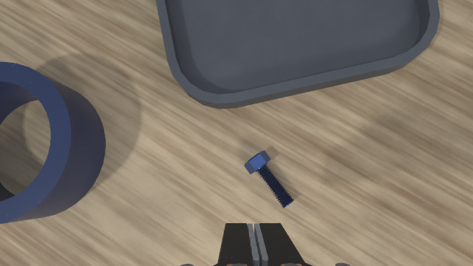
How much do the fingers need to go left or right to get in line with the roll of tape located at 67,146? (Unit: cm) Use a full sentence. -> The left-right offset of the roll of tape located at 67,146 with respect to the end effector is 10.8 cm to the left.
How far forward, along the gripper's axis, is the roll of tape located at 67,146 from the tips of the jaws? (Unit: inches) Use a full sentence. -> The along-axis distance from the fingertips to the roll of tape located at 67,146 works out to 2.4 in.
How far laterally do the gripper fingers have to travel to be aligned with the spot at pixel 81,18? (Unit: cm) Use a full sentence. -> The left/right displacement of the spot at pixel 81,18 relative to the tool tip is 12.8 cm to the left.
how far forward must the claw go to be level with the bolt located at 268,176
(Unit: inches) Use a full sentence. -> The forward offset of the bolt located at 268,176 from the gripper's fingertips along the approach axis is 3.3 in.
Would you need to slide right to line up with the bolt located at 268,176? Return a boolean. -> true
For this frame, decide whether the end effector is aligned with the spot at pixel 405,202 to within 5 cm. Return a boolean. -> false
